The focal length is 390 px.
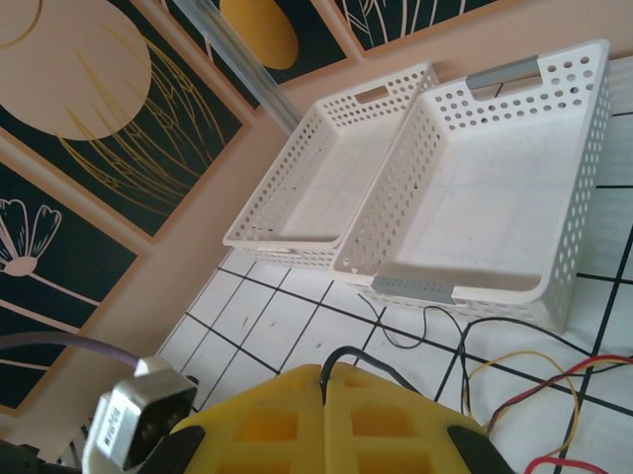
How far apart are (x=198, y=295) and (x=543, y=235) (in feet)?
1.887

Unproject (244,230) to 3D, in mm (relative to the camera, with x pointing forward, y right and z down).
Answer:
(630, -115, -17)

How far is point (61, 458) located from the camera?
2.197ft

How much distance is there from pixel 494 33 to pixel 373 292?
388 millimetres

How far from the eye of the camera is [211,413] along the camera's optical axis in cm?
6.8

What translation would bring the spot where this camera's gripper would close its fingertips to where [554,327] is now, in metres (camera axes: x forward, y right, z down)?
(0.208, 0.183, 0.033)

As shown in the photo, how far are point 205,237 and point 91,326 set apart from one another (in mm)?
262

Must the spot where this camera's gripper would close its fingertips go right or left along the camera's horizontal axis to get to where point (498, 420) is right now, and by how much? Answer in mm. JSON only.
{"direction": "right", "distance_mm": 141}

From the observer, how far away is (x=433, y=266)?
432 millimetres

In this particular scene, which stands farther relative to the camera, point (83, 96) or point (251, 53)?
point (251, 53)

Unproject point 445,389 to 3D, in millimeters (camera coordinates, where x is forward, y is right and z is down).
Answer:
(344, 114, 131)

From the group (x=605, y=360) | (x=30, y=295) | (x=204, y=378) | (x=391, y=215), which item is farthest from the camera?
(x=30, y=295)

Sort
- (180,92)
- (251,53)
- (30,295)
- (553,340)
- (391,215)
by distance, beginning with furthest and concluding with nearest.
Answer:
(251,53) → (180,92) → (30,295) → (391,215) → (553,340)

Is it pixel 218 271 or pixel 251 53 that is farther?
pixel 251 53

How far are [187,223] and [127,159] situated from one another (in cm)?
16.2

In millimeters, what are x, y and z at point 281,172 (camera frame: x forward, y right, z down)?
(685, -61, -121)

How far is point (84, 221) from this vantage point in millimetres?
669

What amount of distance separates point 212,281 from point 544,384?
0.569 metres

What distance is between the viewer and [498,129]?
0.483 metres

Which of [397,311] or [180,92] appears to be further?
[180,92]

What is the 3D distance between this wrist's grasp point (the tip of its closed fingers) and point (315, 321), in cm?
40.9

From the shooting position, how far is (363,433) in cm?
7.2

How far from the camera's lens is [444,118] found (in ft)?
1.695

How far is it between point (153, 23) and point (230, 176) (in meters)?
0.313

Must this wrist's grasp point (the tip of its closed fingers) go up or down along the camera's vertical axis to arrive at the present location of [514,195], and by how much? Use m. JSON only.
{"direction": "up", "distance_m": 0.084}

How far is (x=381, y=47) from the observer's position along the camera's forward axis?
629 mm

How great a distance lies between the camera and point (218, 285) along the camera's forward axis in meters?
0.702
